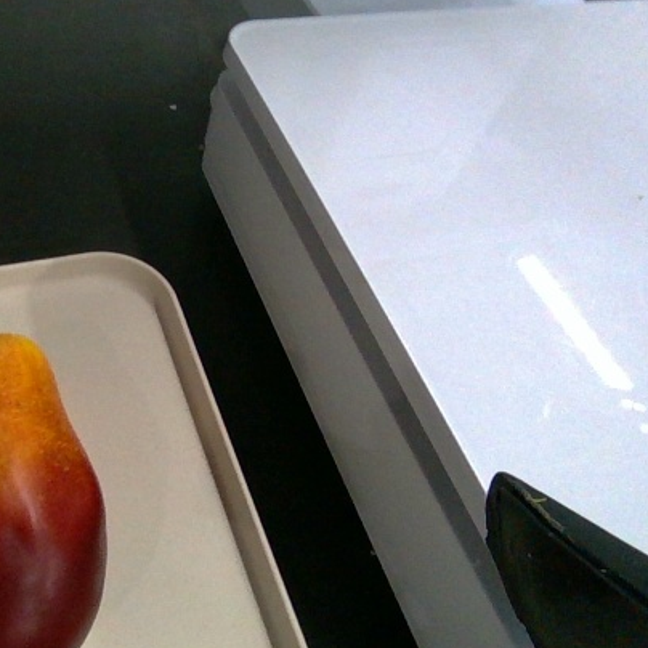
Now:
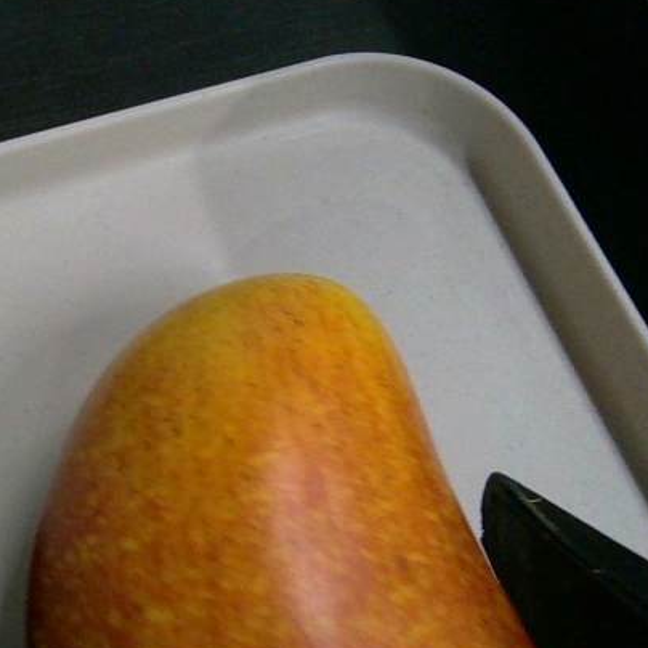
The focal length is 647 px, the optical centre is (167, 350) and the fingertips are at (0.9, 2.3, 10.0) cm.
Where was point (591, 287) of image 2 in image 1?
[190, 362]
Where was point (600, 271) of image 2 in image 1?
[193, 356]
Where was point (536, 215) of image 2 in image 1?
[175, 329]
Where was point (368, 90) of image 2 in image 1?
[111, 269]
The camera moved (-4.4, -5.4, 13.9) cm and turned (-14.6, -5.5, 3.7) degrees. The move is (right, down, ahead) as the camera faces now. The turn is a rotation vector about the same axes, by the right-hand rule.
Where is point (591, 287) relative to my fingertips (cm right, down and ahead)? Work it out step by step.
Match in image 1: (190, 362)
Lens distortion: small
Without the rotation = (190, 362) rotated by (14.6, 5.5, -3.7) degrees = (250, 190)
Shift in x = 250 - 591 = -341 px
Pixels from centre = 250 - 167 = 83 px
Depth = (focal length * move right - pixels from centre * move ahead) / shift = (647 * (-4.4) - 83 * 13.9) / (-341) = (-2846.8 - 1153.7) / (-341) = -4000.5 / (-341) = 11.7 cm
Right of the camera = (x - centre x) * depth / focal length = (591 - 167) * 11.7 / 647 = 7.7 cm
Down from the camera = (y - centre y) * depth / focal length = (287 - 350) * 11.7 / 647 = -1.1 cm
From the fingertips = (right, down, depth) - fingertips = (7.7, -1.1, 11.7) - (0.9, 2.3, 10.0) = (6.8, -3.4, 1.7) cm
Between the fingers? no
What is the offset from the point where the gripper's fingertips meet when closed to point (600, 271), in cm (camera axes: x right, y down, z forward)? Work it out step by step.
Match in image 1: (193, 356)
Lens distortion: small
Without the rotation = (193, 356) rotated by (14.6, 5.5, -3.7) degrees = (253, 183)
Shift in x = 253 - 600 = -347 px
Pixels from centre = 253 - 167 = 86 px
Depth = (focal length * move right - pixels from centre * move ahead) / shift = (647 * (-4.4) - 86 * 13.9) / (-347) = (-2846.8 - 1195.4) / (-347) = -4042.2 / (-347) = 11.6 cm
Right of the camera = (x - centre x) * depth / focal length = (600 - 167) * 11.6 / 647 = 7.8 cm
Down from the camera = (y - centre y) * depth / focal length = (271 - 350) * 11.6 / 647 = -1.4 cm
From the fingertips = (right, down, depth) - fingertips = (7.8, -1.4, 11.6) - (0.9, 2.3, 10.0) = (6.9, -3.7, 1.6) cm
Between the fingers? no
